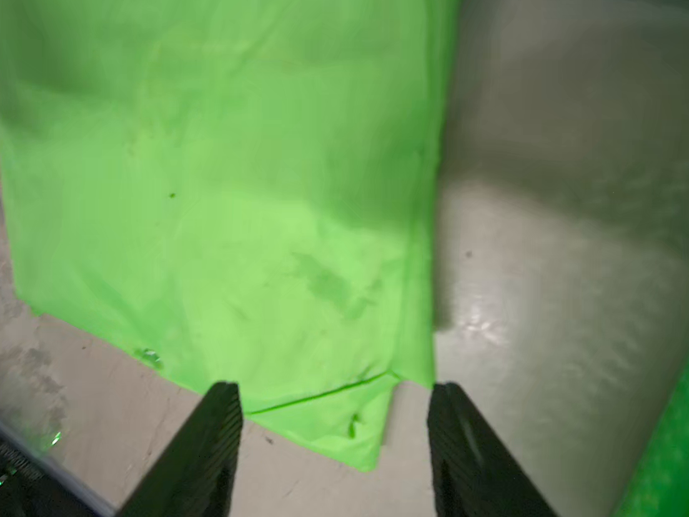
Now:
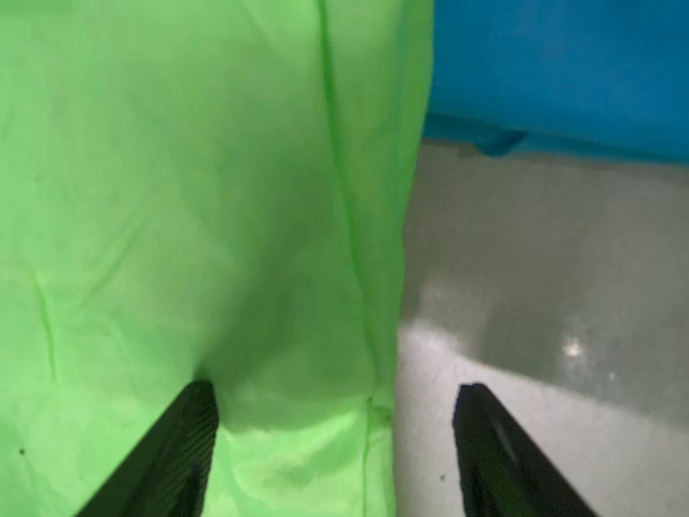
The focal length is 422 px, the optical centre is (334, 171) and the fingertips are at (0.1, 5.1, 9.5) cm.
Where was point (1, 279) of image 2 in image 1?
[189, 52]
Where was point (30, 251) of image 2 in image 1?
[213, 27]
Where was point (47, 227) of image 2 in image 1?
[229, 7]
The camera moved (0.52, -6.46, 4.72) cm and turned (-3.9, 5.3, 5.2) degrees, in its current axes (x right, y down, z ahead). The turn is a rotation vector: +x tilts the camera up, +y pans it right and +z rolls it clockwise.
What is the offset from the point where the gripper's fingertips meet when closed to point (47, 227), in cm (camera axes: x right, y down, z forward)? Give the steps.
In image 1: (229, 7)
Lens distortion: small, but non-square pixels can throw off triangulation
Estimated depth ≈ 9.3 cm
Right of the camera = (x - centre x) · depth / focal length = (47 - 334) · 9.3 / 422 = -6.3 cm
Down from the camera = (y - centre y) · depth / focal length = (227 - 171) · 9.3 / 422 = 1.2 cm
Offset = (right, down, depth) - fingertips = (-6.3, 1.2, 9.3) - (0.1, 5.1, 9.5) = (-6.4, -3.9, -0.2) cm
Between the fingers? no
